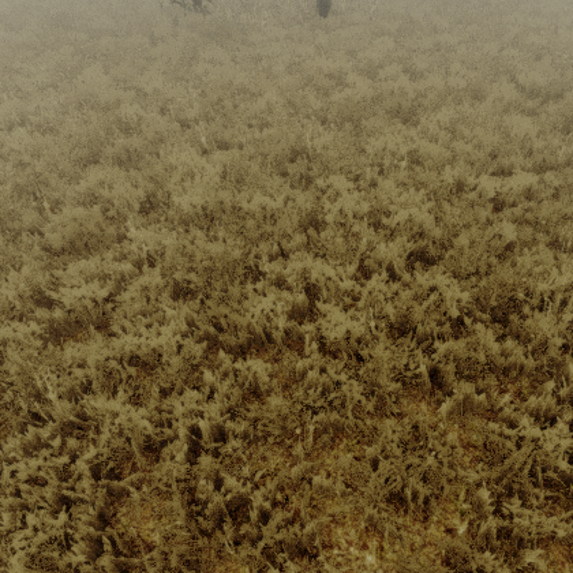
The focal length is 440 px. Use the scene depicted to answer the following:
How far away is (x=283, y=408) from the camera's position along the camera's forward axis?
11.7ft

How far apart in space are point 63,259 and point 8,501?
9.27ft

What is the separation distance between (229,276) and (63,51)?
30.5ft

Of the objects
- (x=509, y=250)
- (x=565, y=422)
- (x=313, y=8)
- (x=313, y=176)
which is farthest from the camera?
(x=313, y=8)

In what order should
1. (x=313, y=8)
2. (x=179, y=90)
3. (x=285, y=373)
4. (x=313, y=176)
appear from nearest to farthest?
(x=285, y=373)
(x=313, y=176)
(x=179, y=90)
(x=313, y=8)

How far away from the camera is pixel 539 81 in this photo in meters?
8.51

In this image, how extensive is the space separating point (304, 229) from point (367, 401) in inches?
116

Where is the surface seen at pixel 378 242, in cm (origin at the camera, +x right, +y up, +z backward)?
(116, 55, -529)

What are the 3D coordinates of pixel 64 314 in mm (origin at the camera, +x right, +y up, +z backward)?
(-2241, -289, -4839)

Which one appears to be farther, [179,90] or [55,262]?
[179,90]

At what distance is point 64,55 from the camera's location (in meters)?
10.4

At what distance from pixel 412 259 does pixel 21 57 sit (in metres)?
10.8

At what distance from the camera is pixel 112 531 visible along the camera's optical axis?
3.31 meters

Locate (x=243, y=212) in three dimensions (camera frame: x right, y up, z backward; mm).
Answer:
(-539, 1006, -6030)

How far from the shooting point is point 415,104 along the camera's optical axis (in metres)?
8.30

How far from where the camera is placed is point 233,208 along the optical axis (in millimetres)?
6235

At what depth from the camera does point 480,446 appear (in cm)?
351

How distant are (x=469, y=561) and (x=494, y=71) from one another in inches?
393

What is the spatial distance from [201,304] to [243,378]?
137 cm

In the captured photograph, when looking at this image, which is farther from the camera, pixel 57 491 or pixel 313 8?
pixel 313 8

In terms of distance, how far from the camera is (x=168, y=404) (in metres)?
3.85

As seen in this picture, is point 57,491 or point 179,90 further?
point 179,90

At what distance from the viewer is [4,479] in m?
3.52
